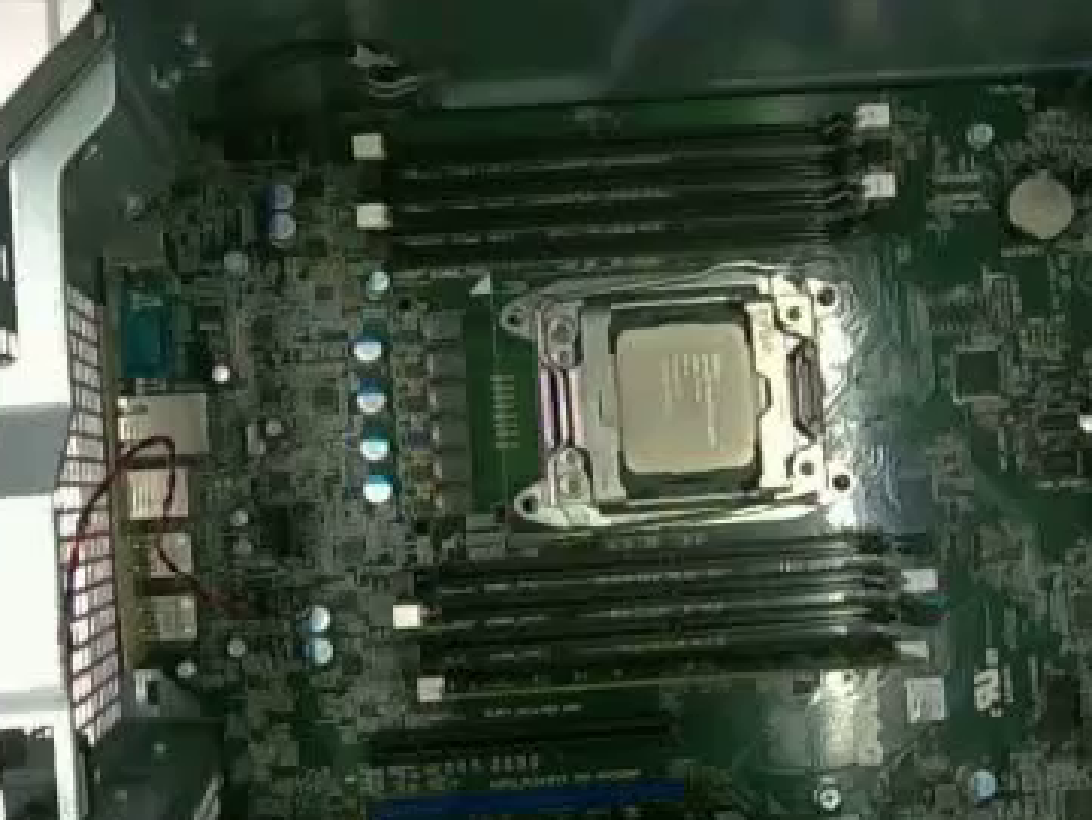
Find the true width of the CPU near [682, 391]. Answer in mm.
40 mm wide.

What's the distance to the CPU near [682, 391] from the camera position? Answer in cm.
Roughly 35.2 cm.

